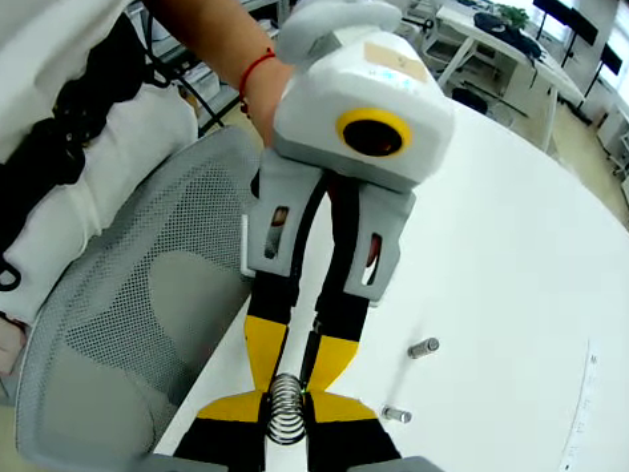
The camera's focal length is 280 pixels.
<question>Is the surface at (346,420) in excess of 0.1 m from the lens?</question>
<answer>No.</answer>
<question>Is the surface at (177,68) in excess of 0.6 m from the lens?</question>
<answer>Yes.</answer>
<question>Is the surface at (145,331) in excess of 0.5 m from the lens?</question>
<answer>No.</answer>
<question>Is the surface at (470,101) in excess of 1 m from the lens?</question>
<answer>Yes.</answer>
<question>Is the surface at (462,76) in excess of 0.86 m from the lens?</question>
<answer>Yes.</answer>
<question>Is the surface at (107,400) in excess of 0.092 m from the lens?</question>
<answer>Yes.</answer>
